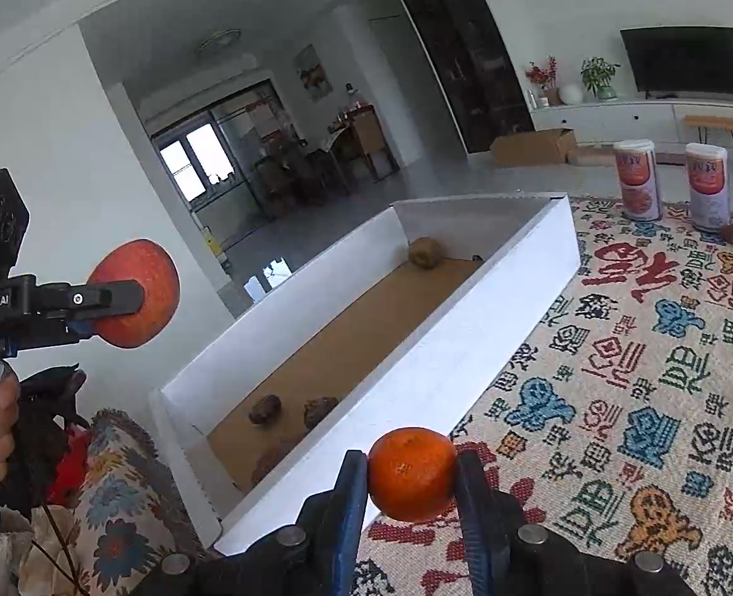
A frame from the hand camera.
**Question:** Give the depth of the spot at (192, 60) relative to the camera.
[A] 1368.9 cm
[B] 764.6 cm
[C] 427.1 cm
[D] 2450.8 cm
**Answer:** C

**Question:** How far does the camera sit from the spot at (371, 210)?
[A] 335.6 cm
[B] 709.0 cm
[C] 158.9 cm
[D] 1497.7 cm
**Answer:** A

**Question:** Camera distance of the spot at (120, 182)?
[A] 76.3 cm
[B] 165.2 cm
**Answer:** B

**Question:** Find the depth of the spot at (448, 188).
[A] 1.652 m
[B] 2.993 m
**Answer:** B

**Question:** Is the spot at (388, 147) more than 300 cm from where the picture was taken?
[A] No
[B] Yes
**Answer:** B

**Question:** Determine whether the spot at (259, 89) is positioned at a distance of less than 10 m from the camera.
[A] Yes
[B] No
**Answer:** A

